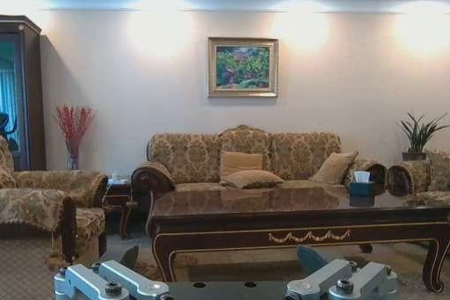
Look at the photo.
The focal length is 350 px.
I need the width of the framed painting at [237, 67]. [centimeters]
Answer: Close to 77.4 centimeters.
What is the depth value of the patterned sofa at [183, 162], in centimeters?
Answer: Maybe 357.7 centimeters.
